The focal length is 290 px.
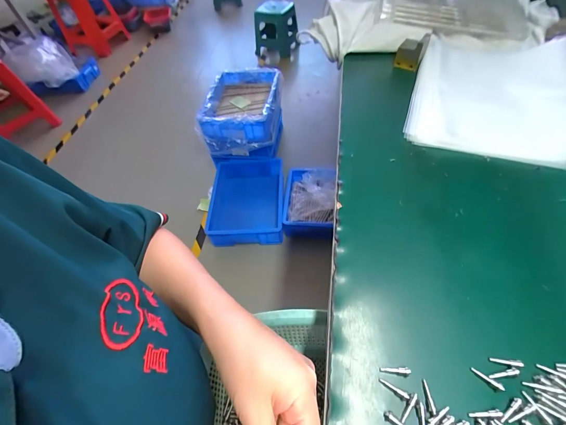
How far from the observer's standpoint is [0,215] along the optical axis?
0.164 meters

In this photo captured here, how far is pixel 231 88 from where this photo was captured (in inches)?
52.87

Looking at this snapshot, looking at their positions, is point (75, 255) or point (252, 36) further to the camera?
point (252, 36)

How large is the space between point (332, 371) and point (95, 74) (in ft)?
6.914

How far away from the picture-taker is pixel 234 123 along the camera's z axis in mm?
1144

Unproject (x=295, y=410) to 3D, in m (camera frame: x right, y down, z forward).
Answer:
(0.008, 0.133, 0.197)

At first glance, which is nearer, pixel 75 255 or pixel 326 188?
pixel 75 255

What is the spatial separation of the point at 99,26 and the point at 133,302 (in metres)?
2.262

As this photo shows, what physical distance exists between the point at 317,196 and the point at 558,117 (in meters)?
0.776

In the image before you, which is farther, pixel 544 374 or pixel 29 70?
pixel 29 70

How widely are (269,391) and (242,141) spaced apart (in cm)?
111.9

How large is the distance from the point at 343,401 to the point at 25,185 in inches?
10.97

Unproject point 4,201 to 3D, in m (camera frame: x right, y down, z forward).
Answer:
(-0.159, -0.006, 0.168)

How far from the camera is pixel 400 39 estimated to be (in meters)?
0.544

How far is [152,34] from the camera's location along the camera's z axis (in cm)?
186.7

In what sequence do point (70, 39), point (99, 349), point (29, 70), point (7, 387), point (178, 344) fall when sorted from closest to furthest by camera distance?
1. point (7, 387)
2. point (99, 349)
3. point (178, 344)
4. point (29, 70)
5. point (70, 39)

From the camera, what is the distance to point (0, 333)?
0.122 metres

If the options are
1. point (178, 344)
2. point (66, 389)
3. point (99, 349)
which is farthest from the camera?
point (178, 344)

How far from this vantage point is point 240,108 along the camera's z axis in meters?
1.283

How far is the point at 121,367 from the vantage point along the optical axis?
17.7 centimetres

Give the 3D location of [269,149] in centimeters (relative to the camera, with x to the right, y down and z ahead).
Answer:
(-5.9, -27.3, 126.8)

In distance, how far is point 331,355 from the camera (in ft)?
0.882

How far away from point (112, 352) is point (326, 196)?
102.9 centimetres
